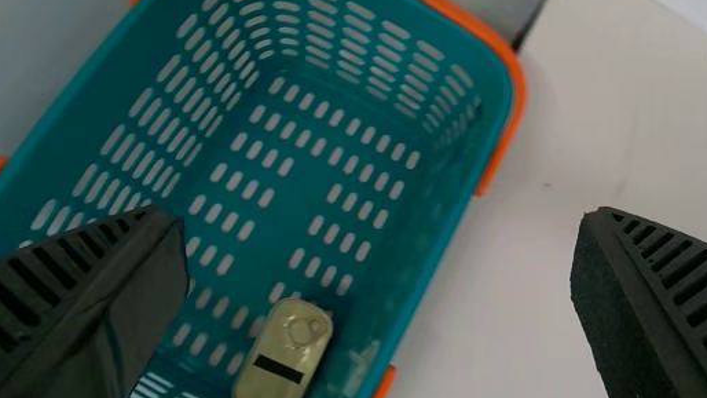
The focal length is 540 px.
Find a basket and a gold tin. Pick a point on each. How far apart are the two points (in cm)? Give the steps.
Basket: pixel (182, 182), depth ≈ 50.7 cm
Gold tin: pixel (282, 360), depth ≈ 45.7 cm
Difference across the image ≈ 18.5 cm
Depth difference = 50.7 - 45.7 = 5.0 cm
Straight-line distance = sqrt(difference across the image^2 + depth difference^2) = sqrt(18.5^2 + 5.0^2) = 19.2 cm
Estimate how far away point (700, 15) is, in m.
0.492
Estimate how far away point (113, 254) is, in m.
0.095
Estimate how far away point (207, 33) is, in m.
0.436
